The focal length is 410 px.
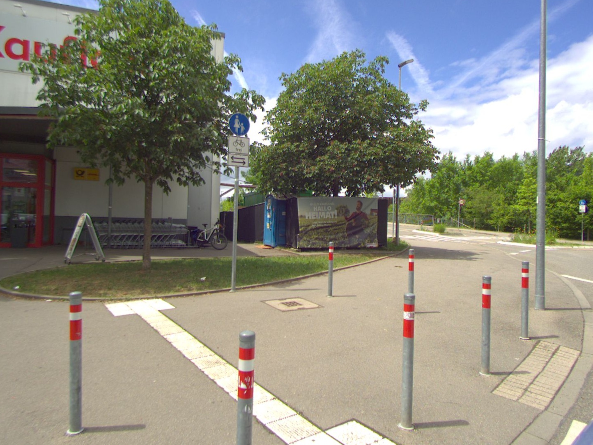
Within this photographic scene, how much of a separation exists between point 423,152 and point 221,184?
413 inches

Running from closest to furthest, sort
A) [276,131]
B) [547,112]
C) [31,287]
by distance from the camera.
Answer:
[547,112]
[31,287]
[276,131]

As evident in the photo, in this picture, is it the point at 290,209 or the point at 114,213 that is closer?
the point at 290,209

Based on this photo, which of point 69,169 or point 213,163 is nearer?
point 213,163

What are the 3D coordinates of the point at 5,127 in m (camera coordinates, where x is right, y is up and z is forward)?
(-10.89, 3.40, 14.77)

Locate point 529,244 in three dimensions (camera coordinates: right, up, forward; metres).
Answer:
(14.09, -1.28, 25.40)

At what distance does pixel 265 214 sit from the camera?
18056mm

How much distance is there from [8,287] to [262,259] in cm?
636

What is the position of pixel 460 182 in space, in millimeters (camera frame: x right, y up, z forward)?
(18960, 4440, 48182)

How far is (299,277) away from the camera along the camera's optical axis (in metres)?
8.83

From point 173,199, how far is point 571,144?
161ft

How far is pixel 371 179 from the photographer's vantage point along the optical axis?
53.4ft

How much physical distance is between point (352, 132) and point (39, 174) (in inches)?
492

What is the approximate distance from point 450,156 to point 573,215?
18.9 meters

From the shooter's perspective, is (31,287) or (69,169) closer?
(31,287)

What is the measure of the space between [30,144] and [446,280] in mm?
17718

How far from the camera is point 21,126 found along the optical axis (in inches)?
566

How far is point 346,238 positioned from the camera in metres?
15.8

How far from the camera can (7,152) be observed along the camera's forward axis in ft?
50.8

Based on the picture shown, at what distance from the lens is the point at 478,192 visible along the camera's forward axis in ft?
140

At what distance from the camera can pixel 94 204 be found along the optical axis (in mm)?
18331

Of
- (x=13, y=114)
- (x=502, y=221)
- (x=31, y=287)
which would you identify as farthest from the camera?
(x=502, y=221)

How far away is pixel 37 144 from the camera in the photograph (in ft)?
57.1
